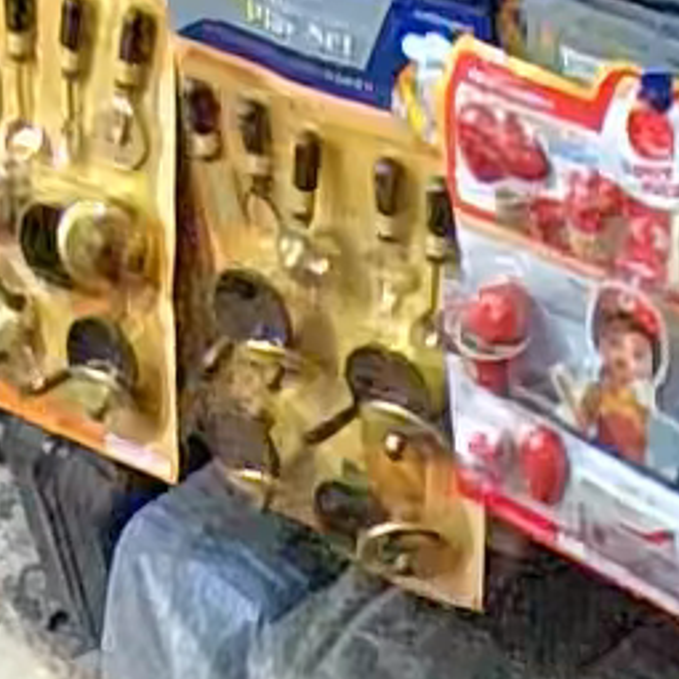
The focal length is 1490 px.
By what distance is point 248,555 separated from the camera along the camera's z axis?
1.517 metres

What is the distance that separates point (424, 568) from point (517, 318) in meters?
0.314

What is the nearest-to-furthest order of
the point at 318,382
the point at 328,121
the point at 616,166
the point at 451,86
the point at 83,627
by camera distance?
1. the point at 616,166
2. the point at 451,86
3. the point at 328,121
4. the point at 318,382
5. the point at 83,627

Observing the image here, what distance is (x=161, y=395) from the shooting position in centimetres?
125.4

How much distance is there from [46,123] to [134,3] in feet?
0.451

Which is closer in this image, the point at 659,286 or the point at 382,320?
the point at 659,286

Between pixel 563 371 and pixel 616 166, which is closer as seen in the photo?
pixel 616 166

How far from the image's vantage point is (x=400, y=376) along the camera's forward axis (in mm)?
1103

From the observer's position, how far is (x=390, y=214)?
3.365 feet

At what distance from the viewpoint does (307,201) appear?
1.062 m

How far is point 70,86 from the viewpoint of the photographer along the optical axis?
118.7 centimetres

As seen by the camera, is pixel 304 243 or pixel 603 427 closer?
pixel 603 427

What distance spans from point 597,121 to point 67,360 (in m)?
0.619

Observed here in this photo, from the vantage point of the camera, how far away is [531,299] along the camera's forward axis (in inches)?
37.00

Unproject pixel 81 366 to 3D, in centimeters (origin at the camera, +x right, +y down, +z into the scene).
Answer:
(-21.9, 2.3, 127.5)

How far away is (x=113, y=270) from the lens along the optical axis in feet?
4.042

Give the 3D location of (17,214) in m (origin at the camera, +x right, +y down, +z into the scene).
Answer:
(-0.268, -0.103, 1.259)

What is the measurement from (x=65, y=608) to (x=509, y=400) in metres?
1.108

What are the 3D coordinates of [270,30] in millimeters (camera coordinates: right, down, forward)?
(-47, -210, 1034)

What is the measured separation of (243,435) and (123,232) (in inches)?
7.49

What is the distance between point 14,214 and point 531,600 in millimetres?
599

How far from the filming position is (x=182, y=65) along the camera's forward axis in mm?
1118

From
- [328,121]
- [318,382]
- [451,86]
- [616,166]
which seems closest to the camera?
[616,166]
